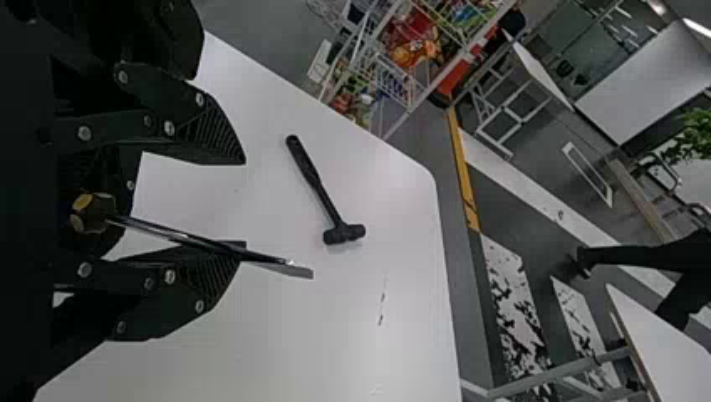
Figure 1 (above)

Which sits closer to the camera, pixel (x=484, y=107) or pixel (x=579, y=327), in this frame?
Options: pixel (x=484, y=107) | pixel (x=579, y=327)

pixel (x=579, y=327)

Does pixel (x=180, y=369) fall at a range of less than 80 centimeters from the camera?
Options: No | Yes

Yes

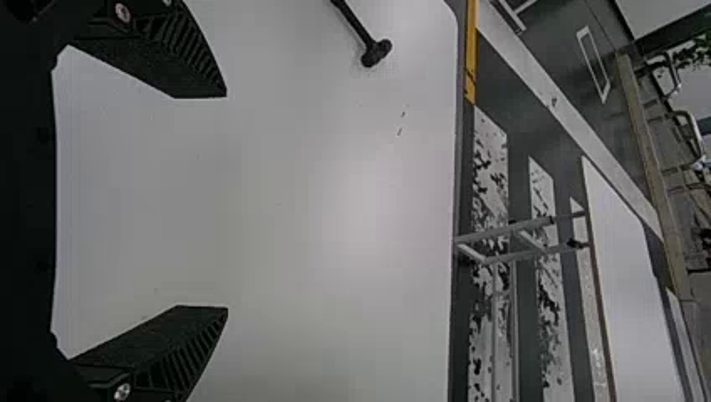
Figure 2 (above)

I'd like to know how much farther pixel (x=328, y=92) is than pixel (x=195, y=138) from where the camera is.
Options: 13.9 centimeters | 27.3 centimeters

13.9 centimeters

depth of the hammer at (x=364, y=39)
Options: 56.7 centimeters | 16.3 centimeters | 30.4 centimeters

56.7 centimeters

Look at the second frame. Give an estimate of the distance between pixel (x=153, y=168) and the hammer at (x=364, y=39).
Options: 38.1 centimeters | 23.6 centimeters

38.1 centimeters

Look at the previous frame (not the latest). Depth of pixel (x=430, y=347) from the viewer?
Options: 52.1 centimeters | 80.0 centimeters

52.1 centimeters

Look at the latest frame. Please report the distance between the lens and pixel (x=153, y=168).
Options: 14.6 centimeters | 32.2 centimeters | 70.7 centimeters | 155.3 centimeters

32.2 centimeters

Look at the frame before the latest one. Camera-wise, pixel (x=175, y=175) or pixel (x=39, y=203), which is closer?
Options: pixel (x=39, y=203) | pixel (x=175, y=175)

pixel (x=39, y=203)

